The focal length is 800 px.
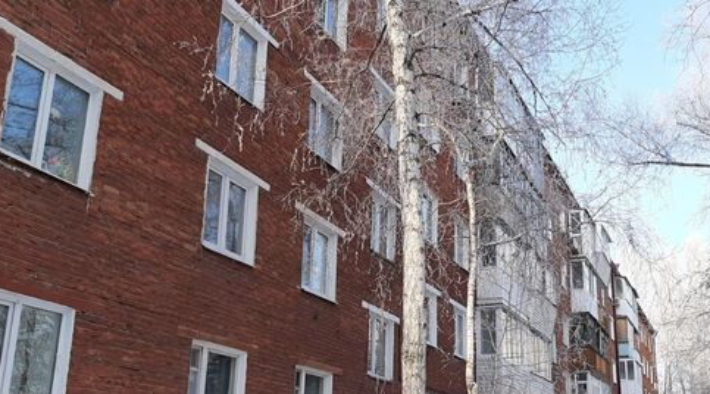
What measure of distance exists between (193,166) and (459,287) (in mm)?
11497

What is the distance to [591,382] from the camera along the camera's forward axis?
34401mm

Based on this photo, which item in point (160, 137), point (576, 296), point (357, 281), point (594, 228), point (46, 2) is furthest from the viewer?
point (576, 296)

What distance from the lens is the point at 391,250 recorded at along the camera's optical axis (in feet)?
54.4

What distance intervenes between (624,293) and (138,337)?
46.8 meters

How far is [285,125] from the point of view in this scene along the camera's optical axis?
13.4m

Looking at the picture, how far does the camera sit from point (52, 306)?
327 inches

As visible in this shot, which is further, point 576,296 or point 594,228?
point 576,296

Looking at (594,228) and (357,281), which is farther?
(357,281)

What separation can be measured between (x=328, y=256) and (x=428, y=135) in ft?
14.8

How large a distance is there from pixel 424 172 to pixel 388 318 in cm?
536

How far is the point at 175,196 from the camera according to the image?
10424 mm

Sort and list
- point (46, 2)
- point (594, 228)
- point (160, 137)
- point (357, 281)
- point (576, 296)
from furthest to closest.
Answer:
point (576, 296) > point (357, 281) > point (594, 228) > point (160, 137) > point (46, 2)

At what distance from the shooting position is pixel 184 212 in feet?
34.6

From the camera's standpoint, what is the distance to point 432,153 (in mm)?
11792

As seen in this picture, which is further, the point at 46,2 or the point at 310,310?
the point at 310,310

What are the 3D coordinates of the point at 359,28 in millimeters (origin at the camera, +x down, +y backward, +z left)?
(-2413, -11394, -65)

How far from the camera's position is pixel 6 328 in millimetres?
7832

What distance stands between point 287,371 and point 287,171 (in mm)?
3237

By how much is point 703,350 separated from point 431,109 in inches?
502

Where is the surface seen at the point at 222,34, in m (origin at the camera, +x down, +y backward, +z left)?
(-2.45, -12.07, 1.99)

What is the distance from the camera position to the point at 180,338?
10.2 metres

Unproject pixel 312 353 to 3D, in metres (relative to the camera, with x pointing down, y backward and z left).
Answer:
(2.62, -13.39, 0.71)
